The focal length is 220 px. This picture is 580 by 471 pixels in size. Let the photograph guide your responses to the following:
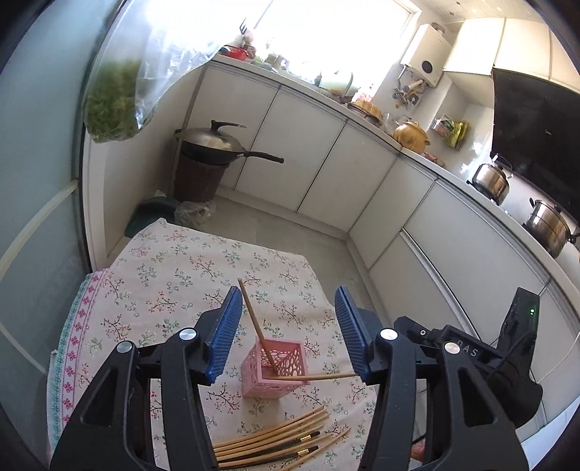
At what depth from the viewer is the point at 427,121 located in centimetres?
132.1

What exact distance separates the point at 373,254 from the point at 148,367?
4.127ft

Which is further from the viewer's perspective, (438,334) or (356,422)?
(356,422)

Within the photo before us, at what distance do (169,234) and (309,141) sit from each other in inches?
35.21

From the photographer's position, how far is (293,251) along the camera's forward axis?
47.15 inches

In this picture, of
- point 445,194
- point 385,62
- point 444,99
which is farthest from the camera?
point 385,62

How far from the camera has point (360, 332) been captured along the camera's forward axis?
0.087 metres

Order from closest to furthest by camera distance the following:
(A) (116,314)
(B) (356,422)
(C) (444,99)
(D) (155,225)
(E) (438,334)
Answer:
(E) (438,334) < (A) (116,314) < (B) (356,422) < (D) (155,225) < (C) (444,99)

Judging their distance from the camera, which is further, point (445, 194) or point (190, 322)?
point (445, 194)

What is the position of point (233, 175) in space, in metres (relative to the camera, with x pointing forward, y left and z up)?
(1.197, 0.318, 0.344)

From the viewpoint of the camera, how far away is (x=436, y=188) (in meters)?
0.871

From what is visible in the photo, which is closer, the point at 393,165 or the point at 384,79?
the point at 393,165

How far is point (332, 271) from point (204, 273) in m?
0.856

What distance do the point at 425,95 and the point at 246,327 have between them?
2065mm

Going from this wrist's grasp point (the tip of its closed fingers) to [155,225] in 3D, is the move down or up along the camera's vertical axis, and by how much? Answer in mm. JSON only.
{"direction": "up", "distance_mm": 64}

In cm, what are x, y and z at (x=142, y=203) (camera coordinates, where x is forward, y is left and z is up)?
(81.2, 64.3, 14.7)

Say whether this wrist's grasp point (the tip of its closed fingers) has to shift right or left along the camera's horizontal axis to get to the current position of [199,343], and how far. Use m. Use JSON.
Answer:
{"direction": "left", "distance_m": 0.036}

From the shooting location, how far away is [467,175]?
3.842 ft

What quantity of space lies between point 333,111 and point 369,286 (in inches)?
38.14

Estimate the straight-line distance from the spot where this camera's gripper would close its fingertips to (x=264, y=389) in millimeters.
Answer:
233

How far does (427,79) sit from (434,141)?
541mm

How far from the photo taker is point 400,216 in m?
1.072

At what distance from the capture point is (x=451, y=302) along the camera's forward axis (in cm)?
65.6

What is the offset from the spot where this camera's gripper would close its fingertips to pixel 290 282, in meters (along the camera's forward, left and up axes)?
(0.437, -0.002, -0.082)

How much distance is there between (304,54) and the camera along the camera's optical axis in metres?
1.274

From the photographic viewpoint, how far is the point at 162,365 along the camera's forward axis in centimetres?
6.1

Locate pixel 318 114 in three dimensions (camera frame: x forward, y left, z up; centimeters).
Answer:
(103.7, -15.1, 64.0)
